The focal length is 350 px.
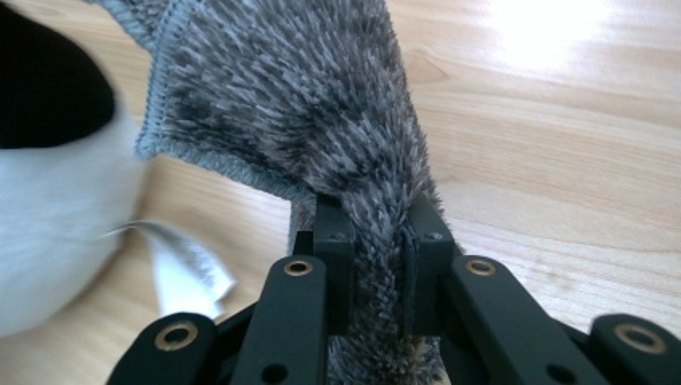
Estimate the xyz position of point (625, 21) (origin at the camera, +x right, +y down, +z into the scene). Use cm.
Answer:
(15.8, -9.4, 19.2)

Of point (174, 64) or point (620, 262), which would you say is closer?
point (174, 64)

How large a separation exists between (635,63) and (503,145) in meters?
0.083

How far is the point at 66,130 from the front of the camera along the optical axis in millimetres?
142

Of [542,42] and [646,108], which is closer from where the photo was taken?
[646,108]

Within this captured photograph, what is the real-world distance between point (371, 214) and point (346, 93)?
29 mm

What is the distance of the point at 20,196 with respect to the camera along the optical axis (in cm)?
13.4

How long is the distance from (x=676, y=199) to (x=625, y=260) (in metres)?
0.037

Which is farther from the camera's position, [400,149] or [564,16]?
[564,16]

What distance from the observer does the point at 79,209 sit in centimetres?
15.4

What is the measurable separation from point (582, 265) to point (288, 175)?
135mm

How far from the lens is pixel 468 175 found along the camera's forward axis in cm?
17.4

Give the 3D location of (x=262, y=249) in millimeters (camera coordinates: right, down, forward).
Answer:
(-40, 29, 179)

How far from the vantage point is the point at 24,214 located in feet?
0.448

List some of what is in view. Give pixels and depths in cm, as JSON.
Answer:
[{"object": "grey cloth", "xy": [322, 103], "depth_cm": 8.1}]

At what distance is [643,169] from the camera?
0.159 metres

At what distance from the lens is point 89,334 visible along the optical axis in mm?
179

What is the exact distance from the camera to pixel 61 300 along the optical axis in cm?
16.6
